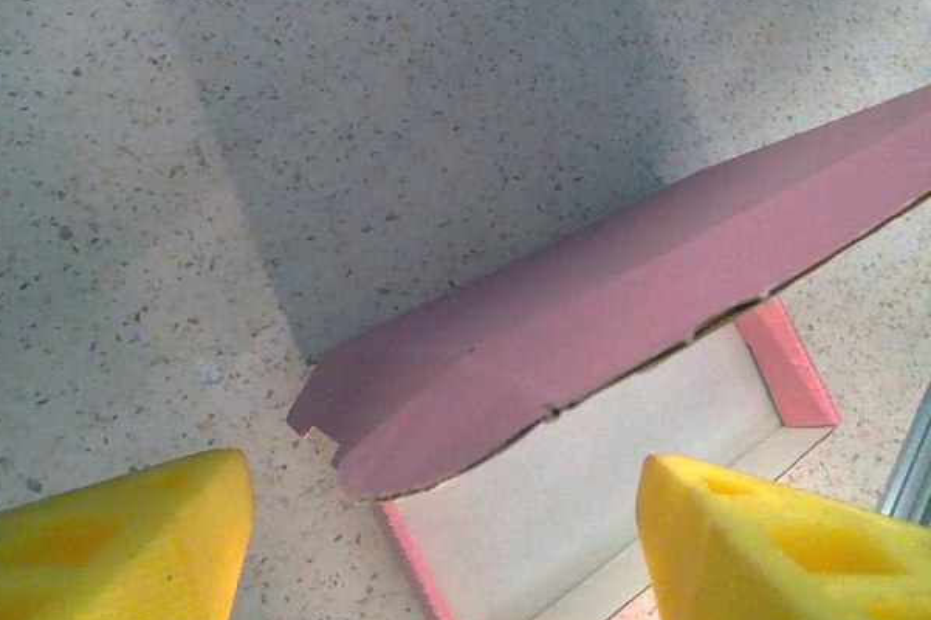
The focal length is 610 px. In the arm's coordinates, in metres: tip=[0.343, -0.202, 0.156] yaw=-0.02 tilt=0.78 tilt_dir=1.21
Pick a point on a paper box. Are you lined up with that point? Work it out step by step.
Paper box: pixel (516, 473)
Going straight down, the gripper lands at: (323, 447)
Error right in the picture ~ 0.079 m
Error up in the picture ~ -0.010 m
Picture right, in the arm's axes = (cos(yaw), sin(yaw)) = (cos(-0.02), sin(-0.02)) = (1.000, -0.020)
Picture up, in the arm's axes = (-sin(yaw), cos(yaw)) = (0.020, 1.000)
Move = error right * picture right + error up * picture up = 0.079 * (1.000, -0.020) + (-0.010) * (0.020, 1.000) = (0.079, -0.012) m
Target = tip + move = (0.343, -0.202) + (0.079, -0.012) = (0.422, -0.214) m
Distance to move = sqrt(0.079**2 + (-0.012)**2) = 0.080 m
Lined up (within 0.02 m)? 0.080 >= 0.02, so no
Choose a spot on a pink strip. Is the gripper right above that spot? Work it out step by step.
Pink strip: pixel (795, 385)
Going straight down, the gripper lands at: (323, 447)
Error right in the picture ~ 0.216 m
Error up in the picture ~ 0.027 m
Picture right, in the arm's axes = (cos(yaw), sin(yaw)) = (cos(-0.02), sin(-0.02)) = (1.000, -0.020)
Picture up, in the arm's axes = (-sin(yaw), cos(yaw)) = (0.020, 1.000)
Move = error right * picture right + error up * picture up = 0.216 * (1.000, -0.020) + 0.027 * (0.020, 1.000) = (0.217, 0.023) m
Target = tip + move = (0.343, -0.202) + (0.217, 0.023) = (0.560, -0.179) m
Distance to move = sqrt(0.217**2 + 0.023**2) = 0.218 m
Lined up (within 0.02 m)? 0.218 >= 0.02, so no
